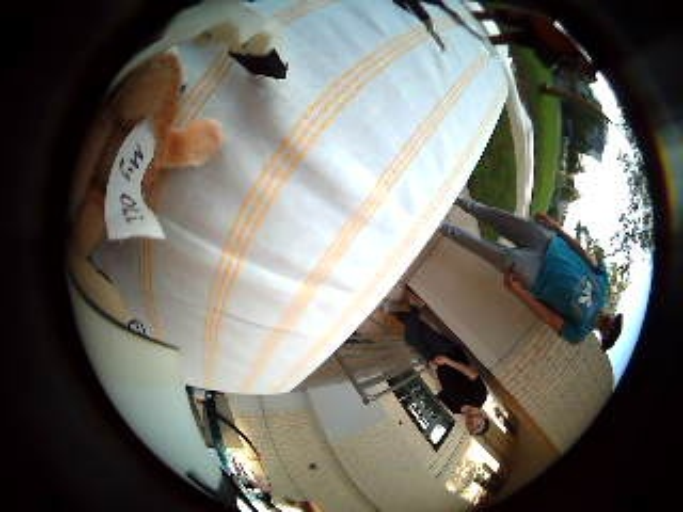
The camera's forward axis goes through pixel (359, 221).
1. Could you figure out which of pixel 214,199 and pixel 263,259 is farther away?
Pixel 263,259
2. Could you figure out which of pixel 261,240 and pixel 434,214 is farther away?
Pixel 434,214
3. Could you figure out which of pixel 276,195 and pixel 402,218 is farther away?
Pixel 402,218
